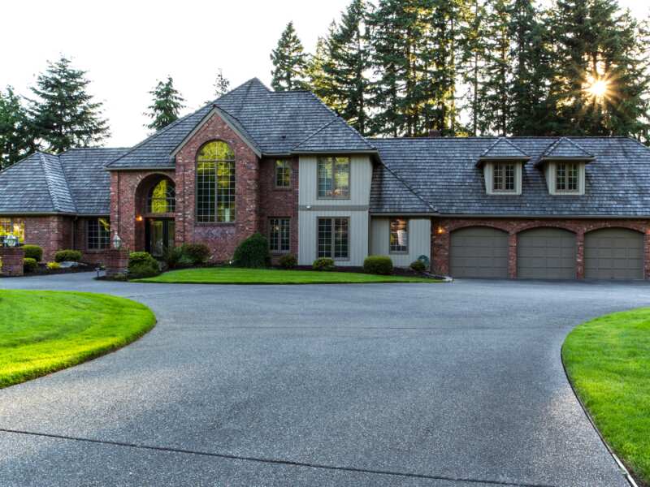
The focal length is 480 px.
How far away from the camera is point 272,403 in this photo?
4621mm

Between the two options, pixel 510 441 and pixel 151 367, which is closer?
pixel 510 441

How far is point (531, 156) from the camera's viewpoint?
2503 cm

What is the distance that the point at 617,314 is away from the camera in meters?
10.1

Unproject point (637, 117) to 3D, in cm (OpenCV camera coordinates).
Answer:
(2370, -958, 3616)

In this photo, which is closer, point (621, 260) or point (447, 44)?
point (621, 260)

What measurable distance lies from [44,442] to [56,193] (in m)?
25.3

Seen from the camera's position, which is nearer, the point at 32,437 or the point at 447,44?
the point at 32,437

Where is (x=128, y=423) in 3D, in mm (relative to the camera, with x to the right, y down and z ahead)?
(-1681, 1541, 4082)

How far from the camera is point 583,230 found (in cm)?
2239

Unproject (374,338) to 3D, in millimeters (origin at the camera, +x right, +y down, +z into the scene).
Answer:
(824, 1562, 7863)

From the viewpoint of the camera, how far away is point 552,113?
36.6 m

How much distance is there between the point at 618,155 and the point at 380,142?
1229 centimetres

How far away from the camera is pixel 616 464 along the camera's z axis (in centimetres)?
341

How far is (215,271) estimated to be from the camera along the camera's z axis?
19469 mm

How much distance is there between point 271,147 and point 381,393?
19393 mm

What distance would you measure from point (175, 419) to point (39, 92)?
50.9m

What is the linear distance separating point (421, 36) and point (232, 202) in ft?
82.2

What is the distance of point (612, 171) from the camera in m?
23.8

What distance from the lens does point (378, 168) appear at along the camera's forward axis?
23891mm

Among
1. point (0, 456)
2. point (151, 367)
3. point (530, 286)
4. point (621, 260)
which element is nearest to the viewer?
point (0, 456)

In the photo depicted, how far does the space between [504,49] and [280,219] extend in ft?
91.0

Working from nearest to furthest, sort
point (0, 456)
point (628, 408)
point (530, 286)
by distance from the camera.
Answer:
point (0, 456), point (628, 408), point (530, 286)
